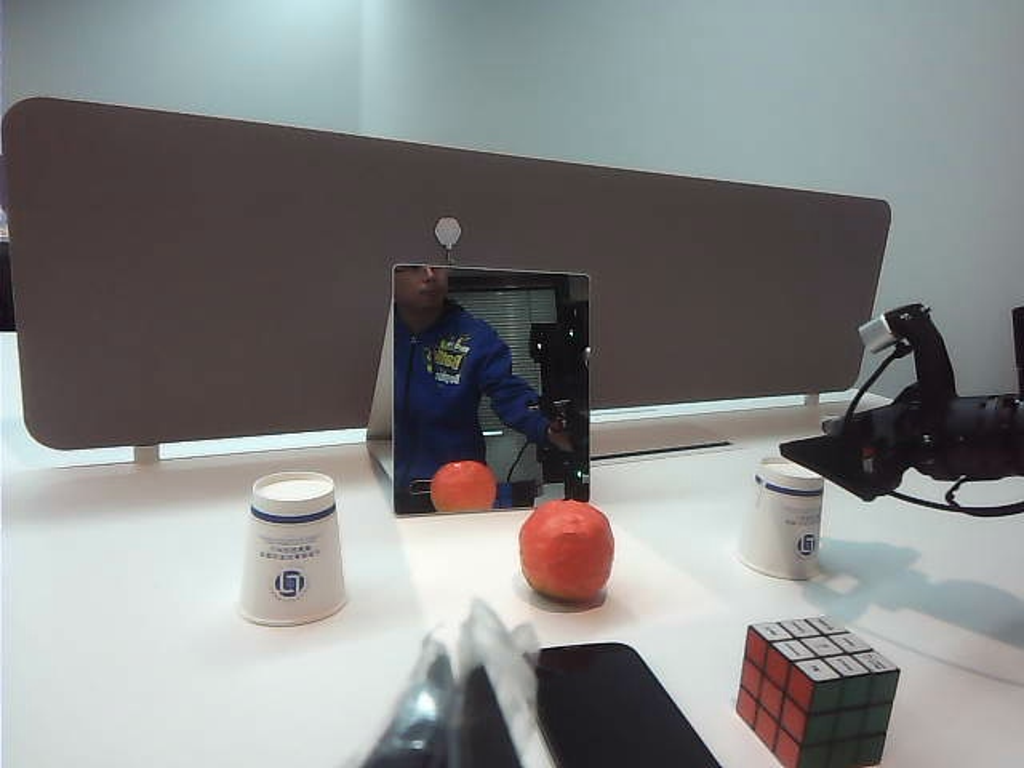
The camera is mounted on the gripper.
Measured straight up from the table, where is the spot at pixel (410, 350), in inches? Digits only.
5.8
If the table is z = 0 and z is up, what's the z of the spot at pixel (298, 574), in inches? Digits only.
1.4
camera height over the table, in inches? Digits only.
11.0
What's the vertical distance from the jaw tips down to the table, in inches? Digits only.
8.7
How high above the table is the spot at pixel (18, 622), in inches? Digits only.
0.0
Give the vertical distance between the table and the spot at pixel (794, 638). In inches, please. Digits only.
2.4
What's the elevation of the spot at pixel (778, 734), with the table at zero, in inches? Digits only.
0.7
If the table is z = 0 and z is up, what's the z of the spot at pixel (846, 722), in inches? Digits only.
1.4
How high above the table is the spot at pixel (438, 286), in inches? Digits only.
8.1
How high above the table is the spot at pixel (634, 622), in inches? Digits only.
0.0
